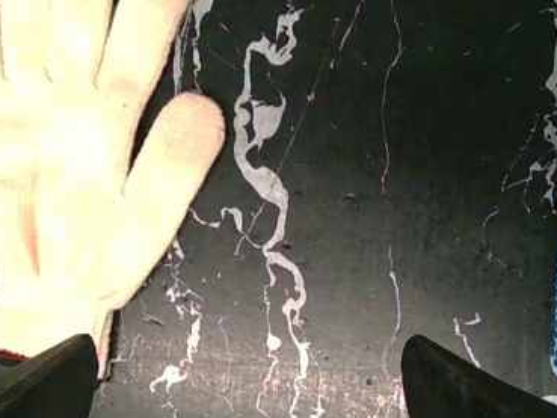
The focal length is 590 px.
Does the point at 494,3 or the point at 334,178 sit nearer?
the point at 494,3

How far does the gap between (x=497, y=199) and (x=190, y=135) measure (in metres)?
0.130

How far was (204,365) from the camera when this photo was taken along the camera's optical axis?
0.276 metres

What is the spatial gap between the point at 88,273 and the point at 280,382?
10.6cm

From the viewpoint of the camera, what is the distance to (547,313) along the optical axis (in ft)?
0.746

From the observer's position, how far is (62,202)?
286mm

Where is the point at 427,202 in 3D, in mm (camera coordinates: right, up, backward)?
(59, 2, -239)

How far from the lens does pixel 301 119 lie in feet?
0.830

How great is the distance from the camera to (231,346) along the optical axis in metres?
0.271

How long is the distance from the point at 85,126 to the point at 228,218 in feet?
0.265

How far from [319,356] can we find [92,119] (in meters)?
0.150

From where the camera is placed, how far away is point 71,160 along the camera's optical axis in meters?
0.282

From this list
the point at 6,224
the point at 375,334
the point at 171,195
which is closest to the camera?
the point at 375,334

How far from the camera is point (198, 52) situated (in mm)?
265

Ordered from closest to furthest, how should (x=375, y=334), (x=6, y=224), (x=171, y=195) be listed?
(x=375, y=334), (x=171, y=195), (x=6, y=224)

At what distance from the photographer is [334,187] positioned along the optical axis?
0.822ft

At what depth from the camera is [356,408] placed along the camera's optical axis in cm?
25.4

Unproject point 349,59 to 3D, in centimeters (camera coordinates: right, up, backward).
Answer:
(2.8, 5.9, -24.5)

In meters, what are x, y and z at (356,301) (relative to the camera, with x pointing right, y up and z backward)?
(0.033, -0.039, -0.251)

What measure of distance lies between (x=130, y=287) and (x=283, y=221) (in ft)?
0.267

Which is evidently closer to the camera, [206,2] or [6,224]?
[206,2]

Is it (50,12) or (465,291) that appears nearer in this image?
(465,291)
